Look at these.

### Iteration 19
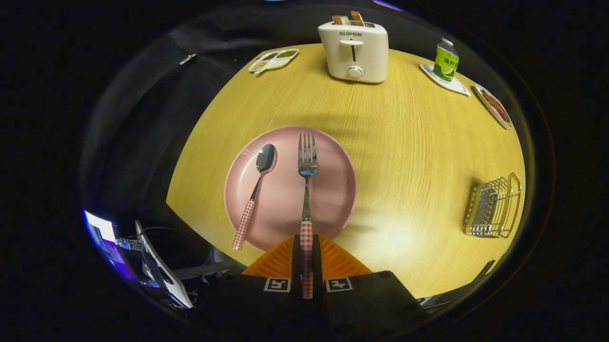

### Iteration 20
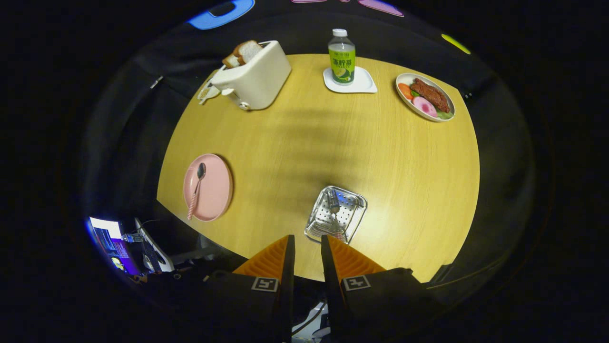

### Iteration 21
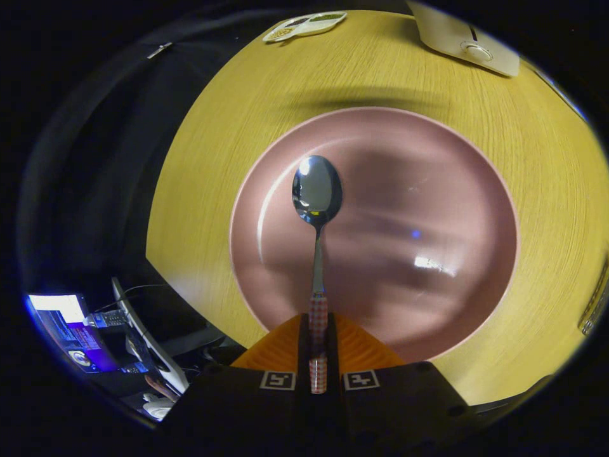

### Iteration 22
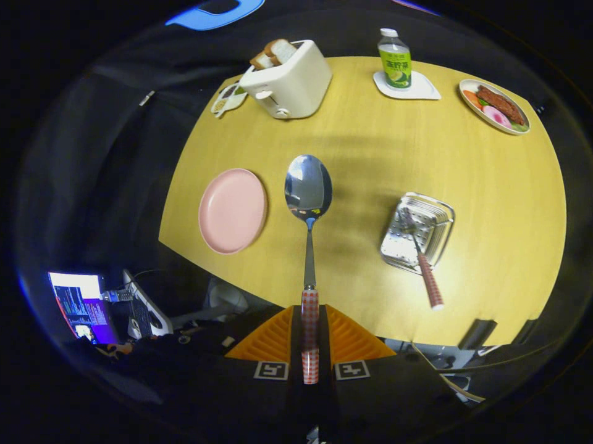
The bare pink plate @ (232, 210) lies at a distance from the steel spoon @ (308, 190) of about 34.5 centimeters.
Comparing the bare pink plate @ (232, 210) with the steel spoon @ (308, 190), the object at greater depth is the bare pink plate.
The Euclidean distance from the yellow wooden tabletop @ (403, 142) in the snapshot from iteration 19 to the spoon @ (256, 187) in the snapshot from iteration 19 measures 25.7 centimeters.
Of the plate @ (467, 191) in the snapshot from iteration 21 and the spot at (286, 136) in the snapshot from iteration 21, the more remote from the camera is the spot at (286, 136) in the snapshot from iteration 21.
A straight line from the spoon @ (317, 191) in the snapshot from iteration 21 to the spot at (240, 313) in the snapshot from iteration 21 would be 17.6 centimeters long.
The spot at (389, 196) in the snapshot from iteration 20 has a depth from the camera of 28.9 centimeters.
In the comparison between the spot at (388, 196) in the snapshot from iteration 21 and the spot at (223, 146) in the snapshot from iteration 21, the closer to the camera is the spot at (388, 196) in the snapshot from iteration 21.
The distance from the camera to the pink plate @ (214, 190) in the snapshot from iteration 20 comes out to 38.3 centimeters.
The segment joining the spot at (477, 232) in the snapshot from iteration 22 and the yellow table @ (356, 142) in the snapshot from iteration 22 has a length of 29.7 centimeters.
